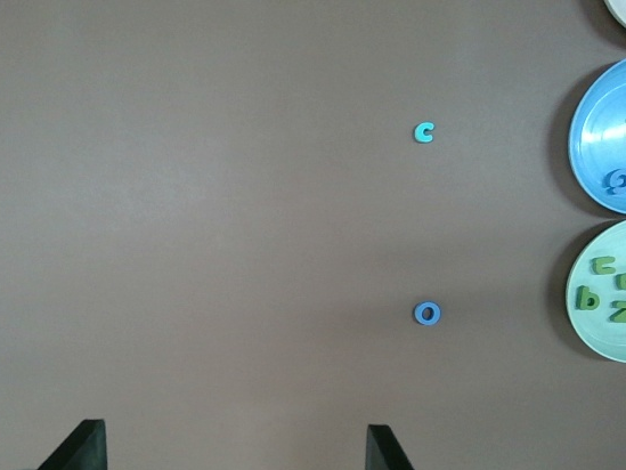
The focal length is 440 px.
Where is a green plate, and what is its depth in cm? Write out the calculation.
Pixel: (596, 282)
Opposite edges: (595, 237), (595, 350)
Span in the image = 350 − 237 = 113 px
True span ≈ 15.3 cm
Distance from the camera = focal length × true span ÷ span in the image = 440 × 15.3 ÷ 113 = 59.6 cm
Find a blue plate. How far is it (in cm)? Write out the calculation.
Pixel: (596, 143)
Opposite edges: (597, 80), (597, 201)
Span in the image = 201 − 80 = 121 px
True span ≈ 14.8 cm
Distance from the camera = focal length × true span ÷ span in the image = 440 × 14.8 ÷ 121 = 53.8 cm
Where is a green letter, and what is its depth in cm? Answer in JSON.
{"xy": [586, 301], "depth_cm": 59.5}
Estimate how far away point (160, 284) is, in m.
0.62
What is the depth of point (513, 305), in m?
0.61
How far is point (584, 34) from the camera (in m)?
0.55
